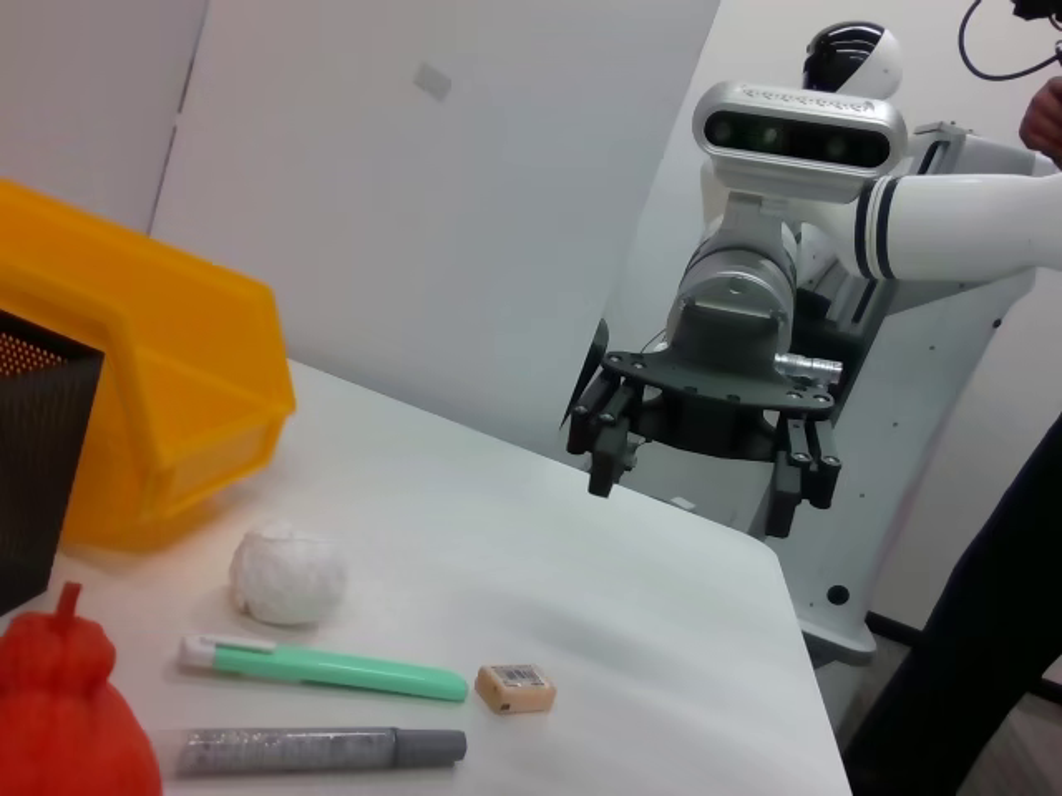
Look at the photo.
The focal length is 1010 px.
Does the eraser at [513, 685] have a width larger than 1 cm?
Yes
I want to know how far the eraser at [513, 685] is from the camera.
Approximately 46.7 cm
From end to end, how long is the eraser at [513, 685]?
Approximately 3.8 cm
